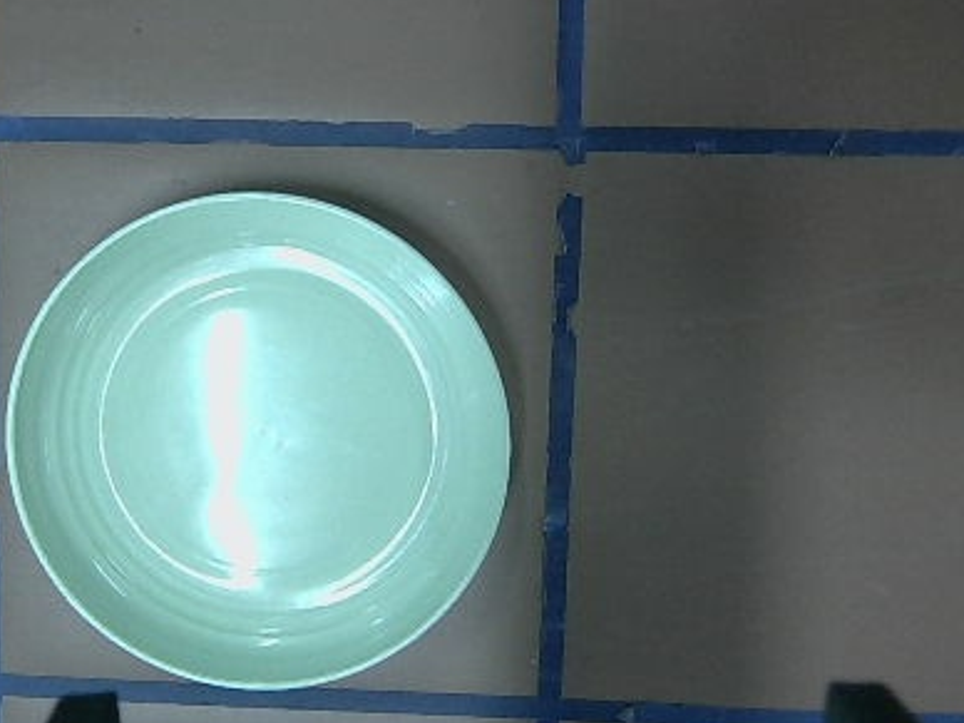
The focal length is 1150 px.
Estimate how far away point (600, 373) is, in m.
0.474
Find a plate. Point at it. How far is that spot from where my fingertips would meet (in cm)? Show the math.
Where the fingertips would meet: at (463, 714), depth ≈ 16.0 cm
Plate: at (254, 433), depth ≈ 48.2 cm
Ahead = object depth - fingertip depth = 48.2 - 16.0 = 32.2 cm
Right of the fingertips ≈ -6.4 cm
Down from the fingertips ≈ -0.1 cm
Straight-line distance = sqrt(ahead^2 + right^2 + down^2) = sqrt(32.2^2 + (-6.4)^2 + (-0.1)^2) = 32.8 cm
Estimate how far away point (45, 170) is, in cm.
47.6
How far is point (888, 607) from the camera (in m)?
0.480
